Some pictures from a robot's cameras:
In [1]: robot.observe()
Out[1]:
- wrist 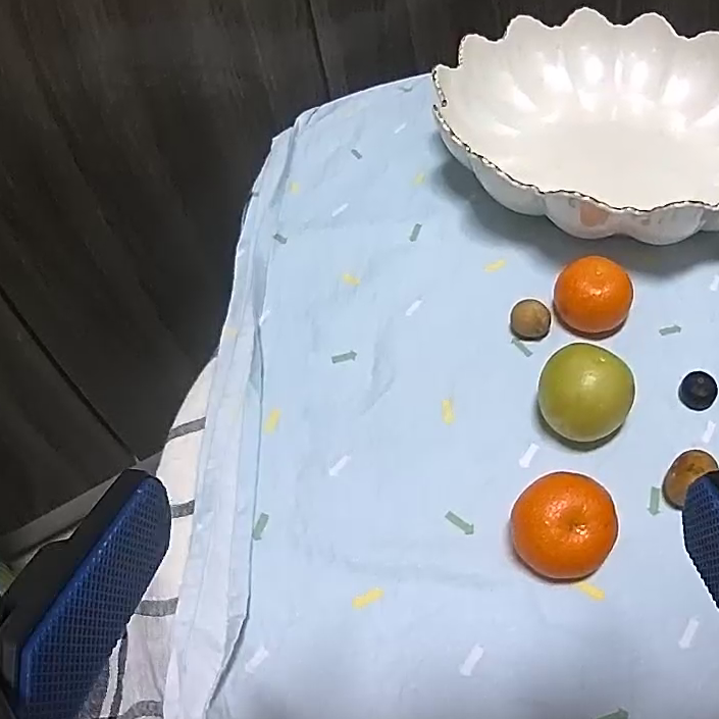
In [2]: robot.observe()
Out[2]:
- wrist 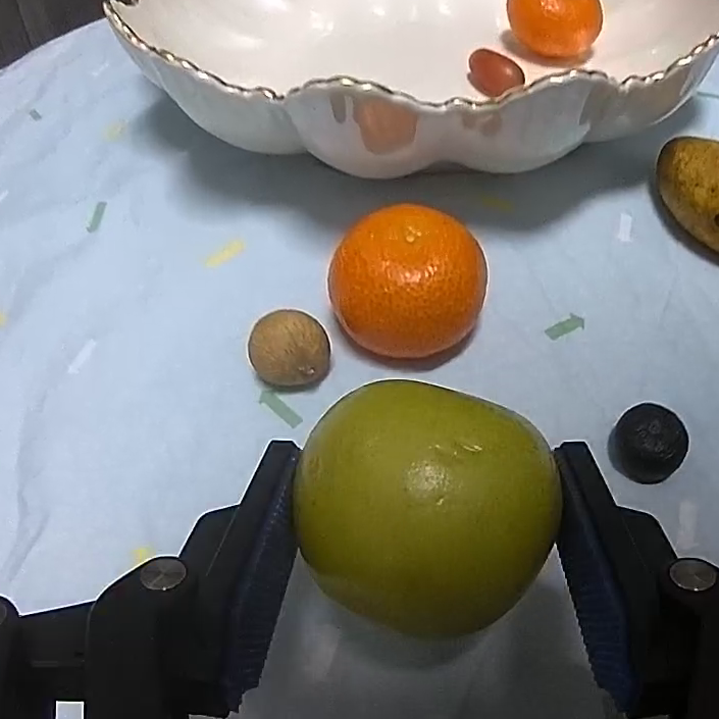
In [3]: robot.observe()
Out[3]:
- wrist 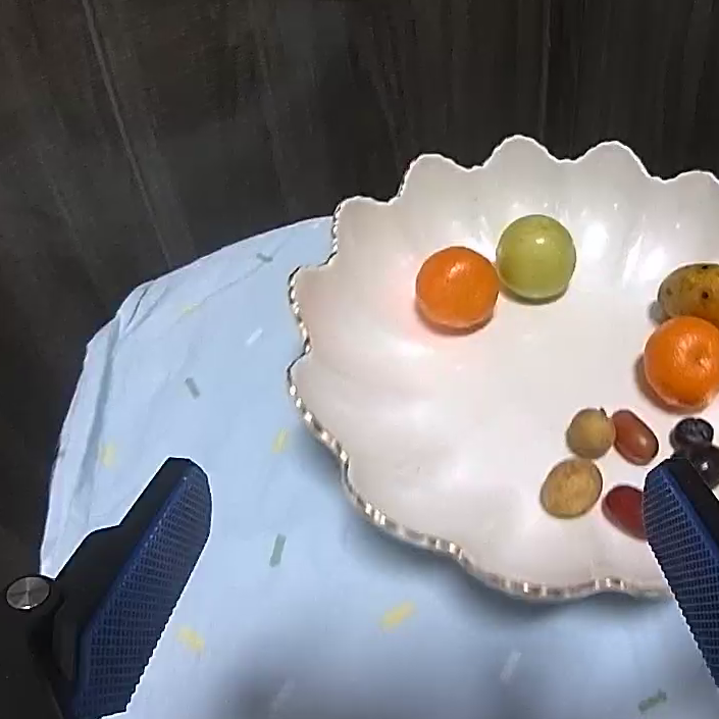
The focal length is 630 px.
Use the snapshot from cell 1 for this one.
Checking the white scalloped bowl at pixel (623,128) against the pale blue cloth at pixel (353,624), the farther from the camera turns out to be the white scalloped bowl.
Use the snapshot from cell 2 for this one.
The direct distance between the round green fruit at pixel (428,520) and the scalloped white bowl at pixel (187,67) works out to 15cm.
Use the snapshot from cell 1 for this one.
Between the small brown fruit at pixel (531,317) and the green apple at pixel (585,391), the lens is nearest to the green apple.
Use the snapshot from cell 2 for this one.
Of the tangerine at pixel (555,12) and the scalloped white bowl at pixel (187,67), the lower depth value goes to the scalloped white bowl.
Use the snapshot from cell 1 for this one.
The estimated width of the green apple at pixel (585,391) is 5cm.
